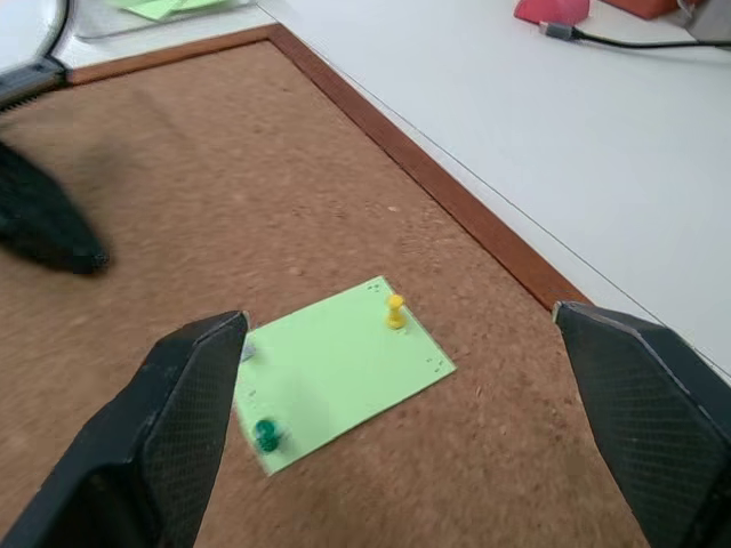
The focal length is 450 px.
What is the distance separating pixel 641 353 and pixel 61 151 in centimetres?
27.0

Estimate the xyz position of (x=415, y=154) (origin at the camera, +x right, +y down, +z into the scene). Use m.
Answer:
(0.029, -0.065, 0.240)

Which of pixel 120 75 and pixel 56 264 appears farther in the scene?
pixel 120 75

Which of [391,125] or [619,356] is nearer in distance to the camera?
[619,356]

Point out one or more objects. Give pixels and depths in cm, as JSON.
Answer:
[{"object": "yellow pushpin", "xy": [394, 312], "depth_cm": 17.1}, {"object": "green pushpin", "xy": [266, 435], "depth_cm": 14.4}]

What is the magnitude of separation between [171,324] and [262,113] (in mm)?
144

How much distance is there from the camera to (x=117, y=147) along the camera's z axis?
0.236 m

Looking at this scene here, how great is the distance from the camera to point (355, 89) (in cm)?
27.6

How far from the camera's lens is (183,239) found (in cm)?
19.9

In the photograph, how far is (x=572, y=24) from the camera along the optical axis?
0.357m

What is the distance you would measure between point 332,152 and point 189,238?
0.090m

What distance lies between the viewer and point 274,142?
245 millimetres

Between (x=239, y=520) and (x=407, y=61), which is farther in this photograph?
(x=407, y=61)

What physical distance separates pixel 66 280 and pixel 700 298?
277 millimetres

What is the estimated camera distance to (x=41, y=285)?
7.09 inches

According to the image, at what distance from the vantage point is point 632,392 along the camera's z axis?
0.074 meters

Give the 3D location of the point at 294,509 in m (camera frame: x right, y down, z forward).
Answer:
(-0.020, 0.071, 0.135)

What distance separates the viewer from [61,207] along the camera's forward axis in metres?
0.178
